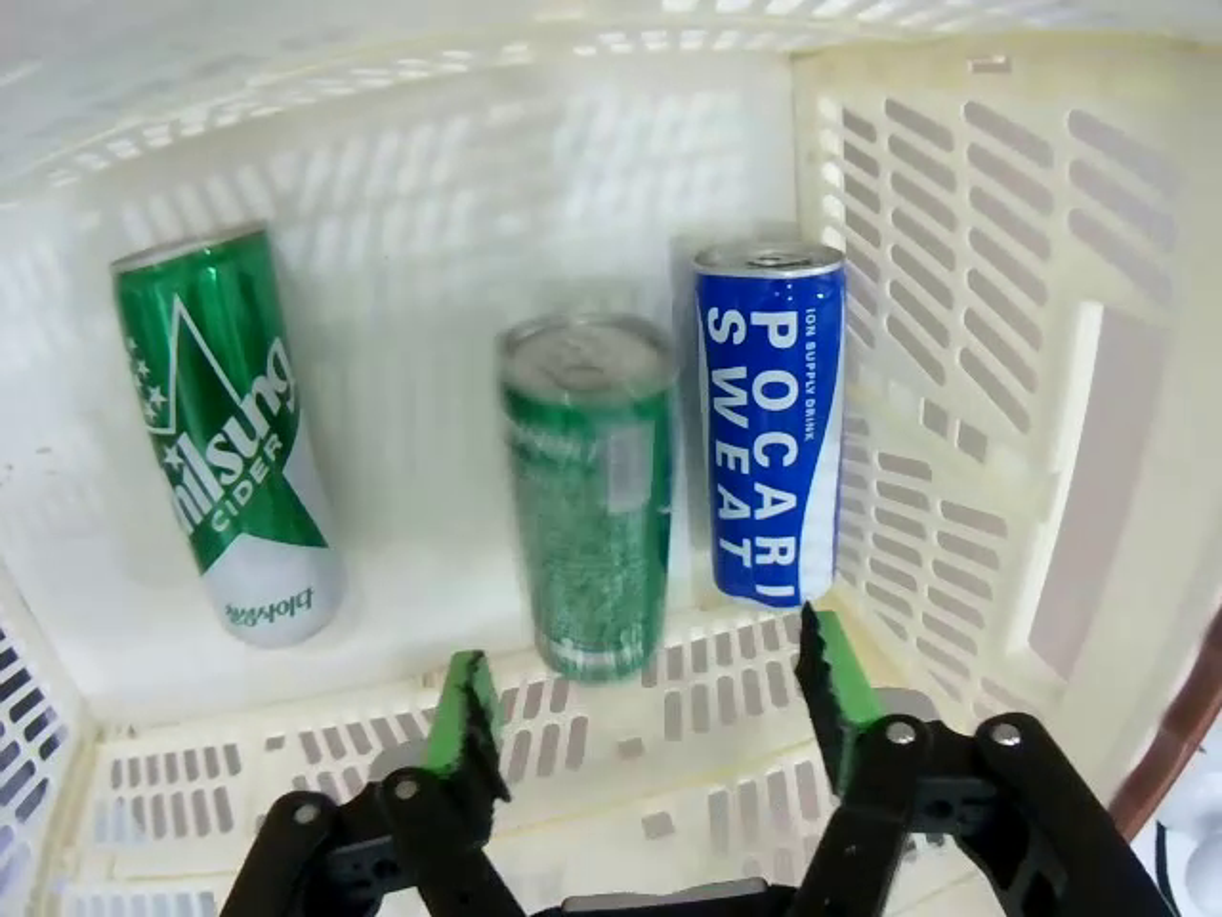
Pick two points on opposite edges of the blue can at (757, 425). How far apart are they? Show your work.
Real size ≈ 4.7 cm
Opposite edges: (707, 425), (841, 425)
Size in the image = 841 − 707 = 134 px
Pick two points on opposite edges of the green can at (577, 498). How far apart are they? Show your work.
Real size ≈ 5.0 cm
Opposite edges: (516, 498), (671, 498)
Size in the image = 671 − 516 = 155 px
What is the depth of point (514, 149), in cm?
21.0
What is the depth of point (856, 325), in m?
0.233
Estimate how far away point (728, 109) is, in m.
0.220
